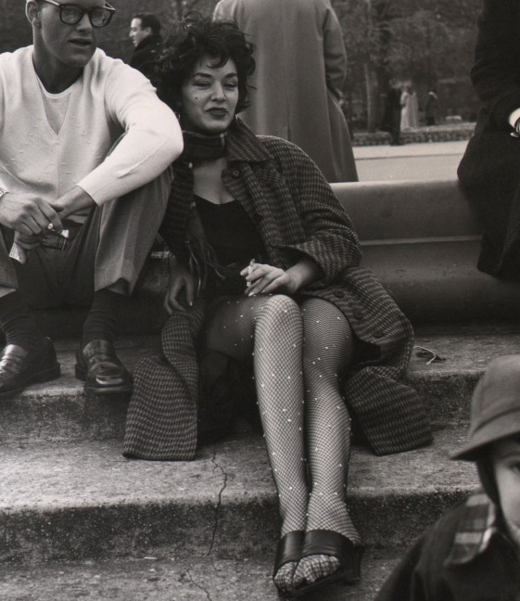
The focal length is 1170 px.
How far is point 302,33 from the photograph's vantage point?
6930 mm

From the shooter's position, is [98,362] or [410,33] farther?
[410,33]

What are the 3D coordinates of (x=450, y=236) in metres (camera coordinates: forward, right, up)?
(4.68, 0.76, 0.26)

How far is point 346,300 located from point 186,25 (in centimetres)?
109

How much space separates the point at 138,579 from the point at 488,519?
55.7 inches

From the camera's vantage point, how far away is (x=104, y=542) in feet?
10.9

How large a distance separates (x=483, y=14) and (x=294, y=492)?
226 centimetres

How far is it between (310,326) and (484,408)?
157 cm

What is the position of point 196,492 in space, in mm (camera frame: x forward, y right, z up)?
(3334, -183, -550)

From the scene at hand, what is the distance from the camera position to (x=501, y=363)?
81.3 inches

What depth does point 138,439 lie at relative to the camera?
12.0 ft

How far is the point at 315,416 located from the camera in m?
3.35

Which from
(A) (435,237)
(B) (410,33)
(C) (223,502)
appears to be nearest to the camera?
(C) (223,502)

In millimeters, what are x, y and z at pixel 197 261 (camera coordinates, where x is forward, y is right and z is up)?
(3893, -207, 132)

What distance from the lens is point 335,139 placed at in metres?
7.11

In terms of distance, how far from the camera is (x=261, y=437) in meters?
3.82

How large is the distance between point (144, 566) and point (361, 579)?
2.03 feet

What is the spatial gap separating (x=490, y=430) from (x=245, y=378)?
180 centimetres

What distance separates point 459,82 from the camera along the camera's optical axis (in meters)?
46.2

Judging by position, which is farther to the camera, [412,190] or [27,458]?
[412,190]

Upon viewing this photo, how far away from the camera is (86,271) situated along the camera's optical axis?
424 centimetres

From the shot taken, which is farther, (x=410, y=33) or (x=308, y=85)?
(x=410, y=33)

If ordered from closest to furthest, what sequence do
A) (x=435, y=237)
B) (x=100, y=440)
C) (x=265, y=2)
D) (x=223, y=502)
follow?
(x=223, y=502), (x=100, y=440), (x=435, y=237), (x=265, y=2)
